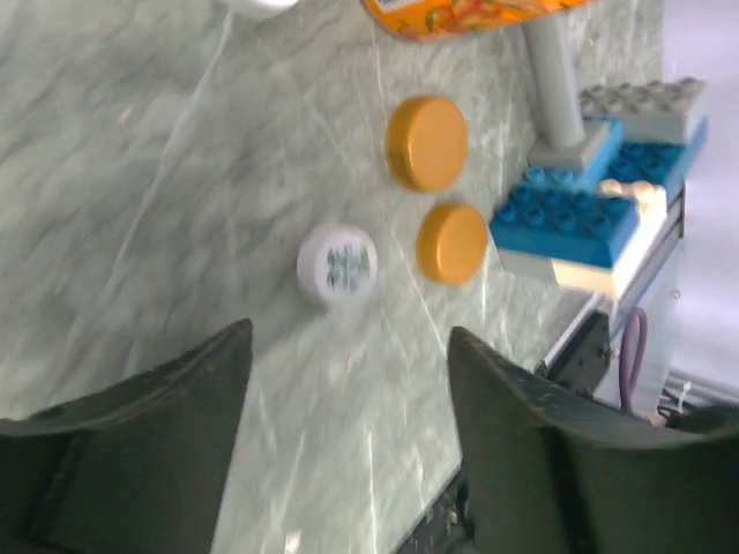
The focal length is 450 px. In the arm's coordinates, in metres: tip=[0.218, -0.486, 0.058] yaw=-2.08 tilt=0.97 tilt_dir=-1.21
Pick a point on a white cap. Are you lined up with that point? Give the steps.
White cap: at (337, 259)
Going straight down, the gripper lands at: (294, 313)
Error right in the image ≈ 0.012 m
Error up in the image ≈ 0.021 m
Image right, in the arm's axes = (cos(yaw), sin(yaw)) = (cos(-2.08), sin(-2.08)) = (-0.487, -0.873)
Image up, in the arm's axes = (-sin(yaw), cos(yaw)) = (0.873, -0.487)
Move = error right × image right + error up × image up = 0.012 × (-0.487, -0.873) + 0.021 × (0.873, -0.487) = (0.012, -0.021) m
Goal = tip + move = (0.218, -0.486) + (0.012, -0.021) = (0.230, -0.507) m
Length of the move = √(0.012² + (-0.021)²) = 0.024 m
Lined up (within 0.02 m)? 0.024 ≥ 0.02, so no
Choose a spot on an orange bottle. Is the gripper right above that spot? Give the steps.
Orange bottle: at (417, 20)
Going straight down, the gripper lands at: (294, 313)
Error right in the image ≈ 0.035 m
Error up in the image ≈ 0.104 m
Image right, in the arm's axes = (cos(yaw), sin(yaw)) = (cos(-2.08), sin(-2.08)) = (-0.487, -0.873)
Image up, in the arm's axes = (-sin(yaw), cos(yaw)) = (0.873, -0.487)
Move = error right × image right + error up × image up = 0.035 × (-0.487, -0.873) + 0.104 × (0.873, -0.487) = (0.074, -0.081) m
Goal = tip + move = (0.218, -0.486) + (0.074, -0.081) = (0.292, -0.567) m
Length of the move = √(0.074² + (-0.081)²) = 0.110 m
Lined up (within 0.02 m)? 0.110 ≥ 0.02, so no
